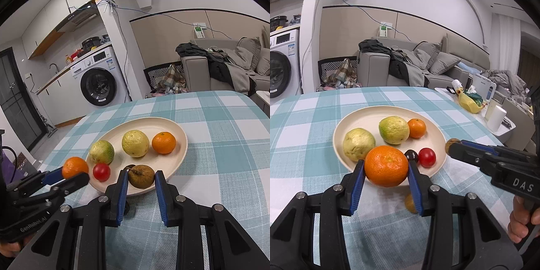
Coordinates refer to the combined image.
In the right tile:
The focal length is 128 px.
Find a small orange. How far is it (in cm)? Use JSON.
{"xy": [416, 127], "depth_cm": 23.0}
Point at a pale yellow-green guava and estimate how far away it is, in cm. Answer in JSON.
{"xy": [358, 144], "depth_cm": 16.3}
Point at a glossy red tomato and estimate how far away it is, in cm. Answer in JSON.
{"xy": [427, 157], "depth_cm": 17.9}
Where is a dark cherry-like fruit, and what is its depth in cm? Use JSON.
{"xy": [412, 155], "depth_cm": 18.0}
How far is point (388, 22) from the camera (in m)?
1.272
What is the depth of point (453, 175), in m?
0.185
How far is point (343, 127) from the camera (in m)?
0.228
